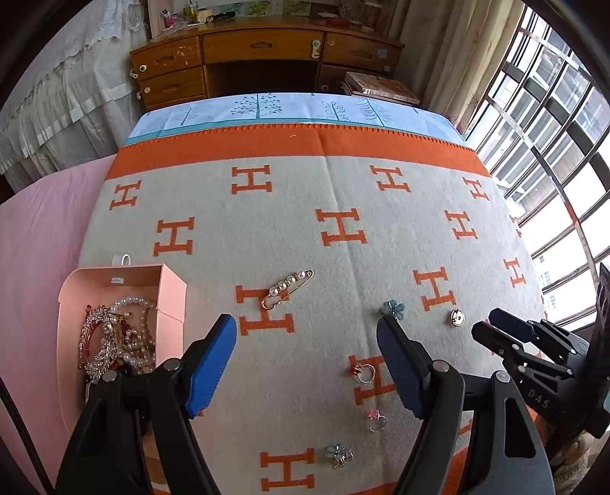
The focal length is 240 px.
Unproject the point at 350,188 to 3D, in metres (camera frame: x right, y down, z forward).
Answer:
(0.055, -0.082, 0.263)

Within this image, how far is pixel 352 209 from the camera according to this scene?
25.0cm

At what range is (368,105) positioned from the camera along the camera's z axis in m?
0.372

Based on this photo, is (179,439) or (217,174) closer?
(179,439)

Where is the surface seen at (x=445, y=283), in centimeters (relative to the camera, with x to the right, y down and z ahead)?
(15.5, 2.7, 22.3)

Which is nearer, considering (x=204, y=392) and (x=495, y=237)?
(x=204, y=392)

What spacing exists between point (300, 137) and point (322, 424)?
33.5 cm

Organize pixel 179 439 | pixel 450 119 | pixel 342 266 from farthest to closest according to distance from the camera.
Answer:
pixel 450 119
pixel 342 266
pixel 179 439

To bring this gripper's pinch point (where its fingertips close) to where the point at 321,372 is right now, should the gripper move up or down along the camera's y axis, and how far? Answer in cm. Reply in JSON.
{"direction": "down", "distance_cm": 6.0}

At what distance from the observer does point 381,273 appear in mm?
221

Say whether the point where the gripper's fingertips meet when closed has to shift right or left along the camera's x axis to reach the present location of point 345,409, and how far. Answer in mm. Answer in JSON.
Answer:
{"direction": "right", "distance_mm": 36}

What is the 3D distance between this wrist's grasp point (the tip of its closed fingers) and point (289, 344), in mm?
67

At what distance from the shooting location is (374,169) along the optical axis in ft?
0.927

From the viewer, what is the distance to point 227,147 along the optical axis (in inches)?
10.93

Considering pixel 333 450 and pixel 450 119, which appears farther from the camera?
pixel 450 119

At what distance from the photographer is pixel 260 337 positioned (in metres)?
0.186

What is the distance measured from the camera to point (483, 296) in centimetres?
22.0

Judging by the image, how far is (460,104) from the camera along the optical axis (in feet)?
1.596

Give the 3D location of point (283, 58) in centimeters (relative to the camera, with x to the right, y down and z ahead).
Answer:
(-8.3, -82.9, 70.8)

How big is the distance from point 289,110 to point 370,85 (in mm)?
534

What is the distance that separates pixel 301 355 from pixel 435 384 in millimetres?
134

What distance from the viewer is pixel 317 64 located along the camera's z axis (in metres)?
0.754

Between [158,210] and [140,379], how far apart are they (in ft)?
0.719

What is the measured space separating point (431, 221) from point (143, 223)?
34.1 centimetres

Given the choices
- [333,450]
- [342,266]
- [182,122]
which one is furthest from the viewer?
[182,122]

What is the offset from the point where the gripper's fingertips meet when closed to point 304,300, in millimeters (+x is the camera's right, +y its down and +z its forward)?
(1, 2, 73)

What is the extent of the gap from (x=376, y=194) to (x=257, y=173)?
0.143 meters
